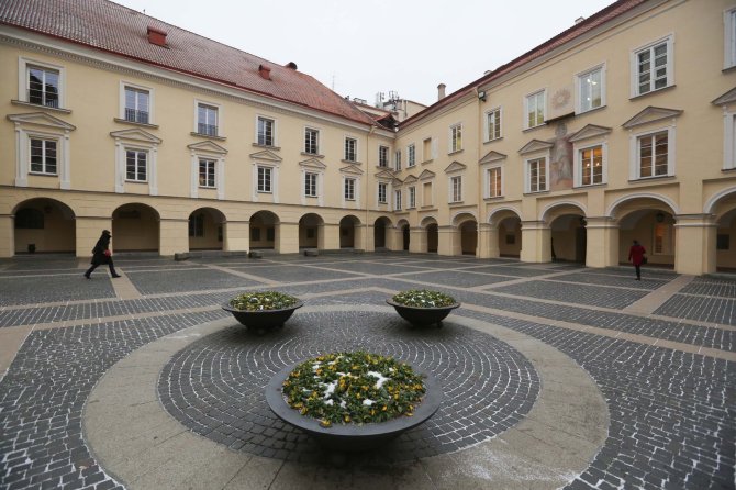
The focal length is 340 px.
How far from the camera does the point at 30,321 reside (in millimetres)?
6730

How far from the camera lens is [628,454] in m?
2.98

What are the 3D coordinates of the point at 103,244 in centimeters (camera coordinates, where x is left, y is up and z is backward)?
(981, 2, -1247)

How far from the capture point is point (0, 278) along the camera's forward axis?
1193cm

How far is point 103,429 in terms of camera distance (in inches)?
127

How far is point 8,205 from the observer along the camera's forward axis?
17.5 metres

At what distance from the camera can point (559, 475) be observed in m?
2.68

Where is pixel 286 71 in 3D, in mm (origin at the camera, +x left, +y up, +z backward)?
(7773, 16434, -31906)

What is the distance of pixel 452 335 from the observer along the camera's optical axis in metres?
6.29

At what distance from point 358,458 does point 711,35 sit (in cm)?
2092

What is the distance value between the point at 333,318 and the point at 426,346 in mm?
2499

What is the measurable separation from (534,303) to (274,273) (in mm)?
10926

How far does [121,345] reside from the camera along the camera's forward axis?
555 centimetres

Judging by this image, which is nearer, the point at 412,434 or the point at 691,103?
the point at 412,434

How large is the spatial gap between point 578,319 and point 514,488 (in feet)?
20.0

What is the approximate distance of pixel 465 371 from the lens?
4715mm

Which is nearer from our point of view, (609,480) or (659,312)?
(609,480)

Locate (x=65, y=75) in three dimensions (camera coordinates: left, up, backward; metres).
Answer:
(16.78, 9.41, -18.62)

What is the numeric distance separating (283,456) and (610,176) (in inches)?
791

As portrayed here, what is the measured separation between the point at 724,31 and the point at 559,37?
318 inches

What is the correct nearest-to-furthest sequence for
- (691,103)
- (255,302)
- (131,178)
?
(255,302)
(691,103)
(131,178)

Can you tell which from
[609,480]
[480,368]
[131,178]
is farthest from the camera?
[131,178]

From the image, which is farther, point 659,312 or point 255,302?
point 659,312
